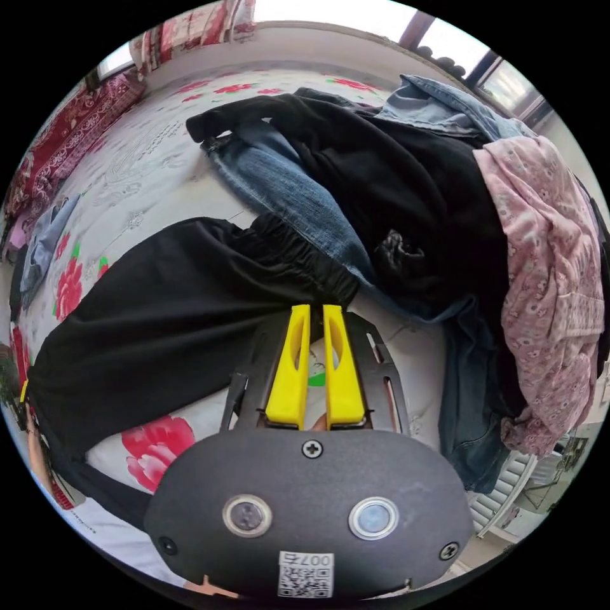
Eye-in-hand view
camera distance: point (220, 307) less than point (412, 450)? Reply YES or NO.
NO.
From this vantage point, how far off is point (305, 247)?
17.5 cm from the camera.
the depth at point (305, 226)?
17.3 cm or so.
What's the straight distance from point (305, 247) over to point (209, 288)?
Around 10.5 cm, point to point.
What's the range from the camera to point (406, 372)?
Maybe 18.4 cm.
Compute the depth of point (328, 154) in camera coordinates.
Roughly 16.0 cm from the viewpoint.
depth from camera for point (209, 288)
It's about 16.4 cm away.
